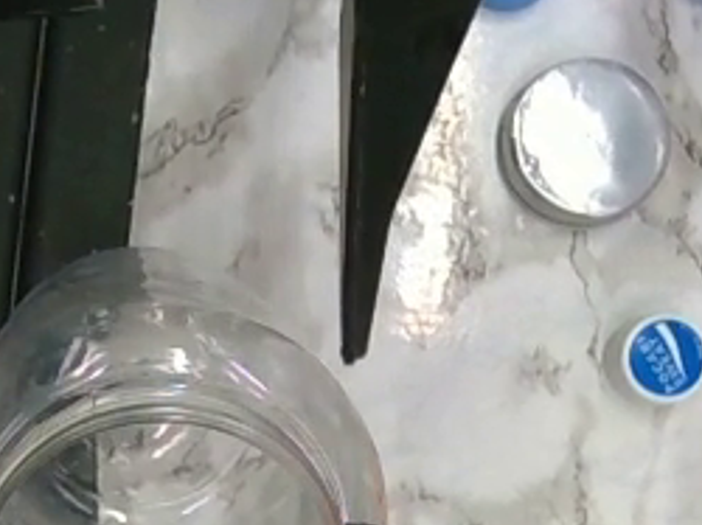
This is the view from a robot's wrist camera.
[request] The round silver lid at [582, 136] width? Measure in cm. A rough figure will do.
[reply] Approximately 5 cm.
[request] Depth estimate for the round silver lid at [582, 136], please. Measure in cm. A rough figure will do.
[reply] I'd say 36 cm.
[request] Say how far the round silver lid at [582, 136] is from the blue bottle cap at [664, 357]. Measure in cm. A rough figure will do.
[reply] Around 8 cm.
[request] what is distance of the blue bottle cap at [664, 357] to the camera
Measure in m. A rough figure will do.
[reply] I'd estimate 0.35 m.
